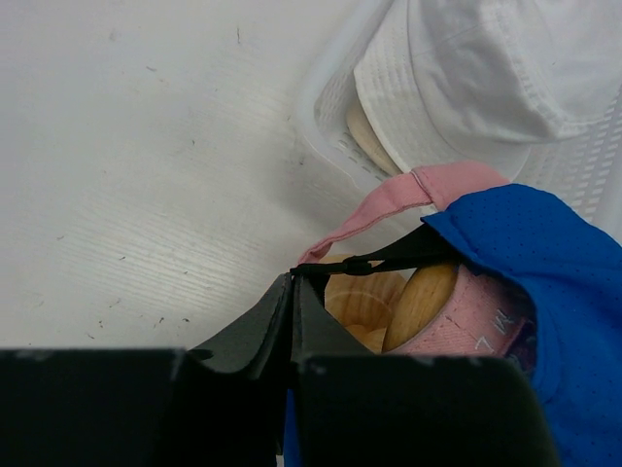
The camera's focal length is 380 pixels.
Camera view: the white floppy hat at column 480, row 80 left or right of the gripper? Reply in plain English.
The side of the gripper that the white floppy hat at column 480, row 80 is on is the right.
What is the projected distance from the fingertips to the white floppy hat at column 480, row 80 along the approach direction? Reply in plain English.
Along where the gripper points, the separation between its tips and the white floppy hat at column 480, row 80 is 17.5 cm.
